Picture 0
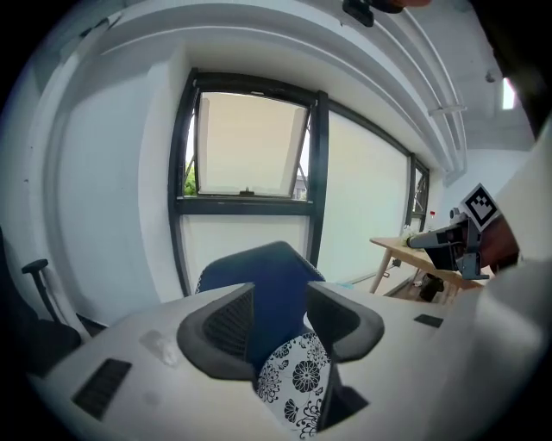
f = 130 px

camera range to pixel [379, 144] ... 964mm.
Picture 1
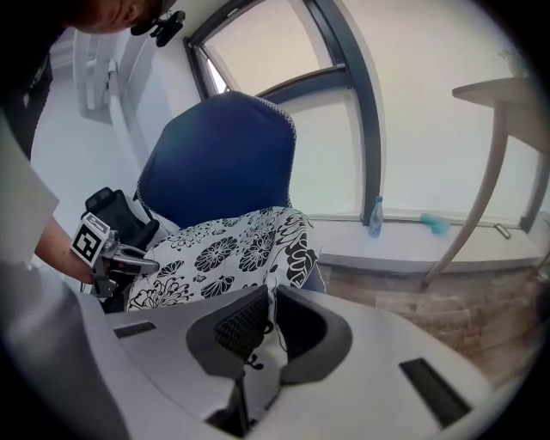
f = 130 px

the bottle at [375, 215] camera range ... 548mm.
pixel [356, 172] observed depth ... 604mm.
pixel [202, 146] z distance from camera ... 268mm.
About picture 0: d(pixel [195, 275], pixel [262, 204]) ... 638mm.
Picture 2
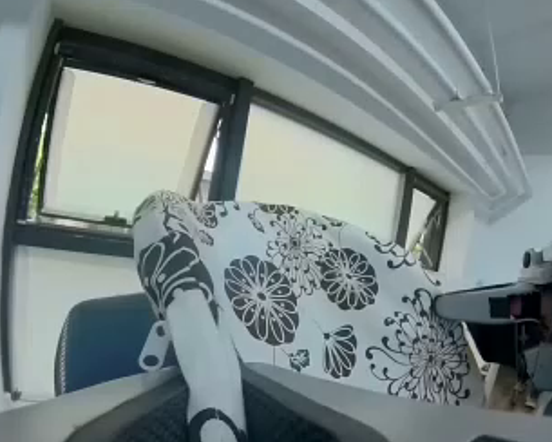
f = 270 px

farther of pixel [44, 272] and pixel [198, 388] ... Pixel [44, 272].
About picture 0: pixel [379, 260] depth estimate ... 1302mm.
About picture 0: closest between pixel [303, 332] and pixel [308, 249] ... Pixel [303, 332].
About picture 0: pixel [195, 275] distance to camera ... 726mm.
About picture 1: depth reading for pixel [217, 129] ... 258mm.
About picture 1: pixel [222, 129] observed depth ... 257mm.
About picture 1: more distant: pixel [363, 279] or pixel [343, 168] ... Pixel [343, 168].
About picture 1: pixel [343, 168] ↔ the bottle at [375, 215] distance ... 298mm.
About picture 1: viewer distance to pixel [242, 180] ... 293mm.
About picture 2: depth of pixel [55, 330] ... 780mm.
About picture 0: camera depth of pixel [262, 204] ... 756mm.
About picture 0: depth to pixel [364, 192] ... 994mm.
